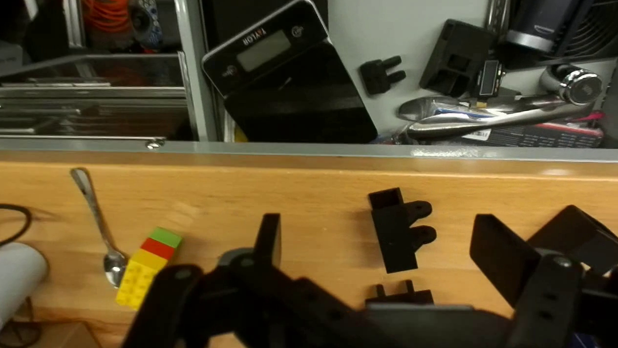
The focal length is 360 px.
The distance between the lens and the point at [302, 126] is 456 millimeters.
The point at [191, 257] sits 419 millimeters from the camera.
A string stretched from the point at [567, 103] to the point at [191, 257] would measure 478 millimeters.
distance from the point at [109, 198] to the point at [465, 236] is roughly 384 millimeters
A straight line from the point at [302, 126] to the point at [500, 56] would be 249 millimeters long.
